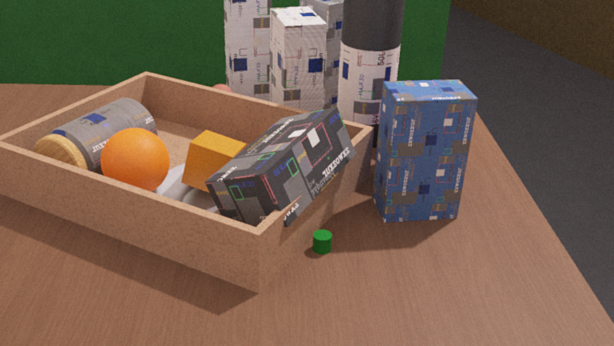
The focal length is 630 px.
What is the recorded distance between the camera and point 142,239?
0.729m

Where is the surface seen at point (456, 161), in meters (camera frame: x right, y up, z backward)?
(0.181, 0.014, -0.772)

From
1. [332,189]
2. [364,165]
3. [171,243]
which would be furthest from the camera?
[364,165]

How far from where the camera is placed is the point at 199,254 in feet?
2.274

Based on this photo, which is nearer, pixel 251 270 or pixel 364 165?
pixel 251 270

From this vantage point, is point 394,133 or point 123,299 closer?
point 123,299

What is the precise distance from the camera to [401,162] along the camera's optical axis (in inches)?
29.94

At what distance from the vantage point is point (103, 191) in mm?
726

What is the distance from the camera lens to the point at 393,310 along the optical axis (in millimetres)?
657

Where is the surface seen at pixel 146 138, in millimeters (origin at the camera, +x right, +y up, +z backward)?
(-194, 42, -765)

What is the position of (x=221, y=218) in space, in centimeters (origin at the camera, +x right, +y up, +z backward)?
(-8.9, -4.8, -66.1)

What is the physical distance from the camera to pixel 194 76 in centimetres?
141.0

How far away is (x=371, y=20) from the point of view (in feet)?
2.901

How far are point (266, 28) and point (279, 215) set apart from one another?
0.483 metres

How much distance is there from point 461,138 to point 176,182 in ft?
1.218

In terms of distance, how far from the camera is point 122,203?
2.359 feet

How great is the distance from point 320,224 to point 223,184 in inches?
5.71

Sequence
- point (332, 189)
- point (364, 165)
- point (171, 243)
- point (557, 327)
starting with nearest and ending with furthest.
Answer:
point (557, 327) < point (171, 243) < point (332, 189) < point (364, 165)

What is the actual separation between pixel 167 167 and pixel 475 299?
396mm

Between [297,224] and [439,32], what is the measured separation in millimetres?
811

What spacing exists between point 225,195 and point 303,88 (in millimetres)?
328

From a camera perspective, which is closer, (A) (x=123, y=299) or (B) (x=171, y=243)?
(A) (x=123, y=299)

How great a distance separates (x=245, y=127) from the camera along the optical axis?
0.965 meters
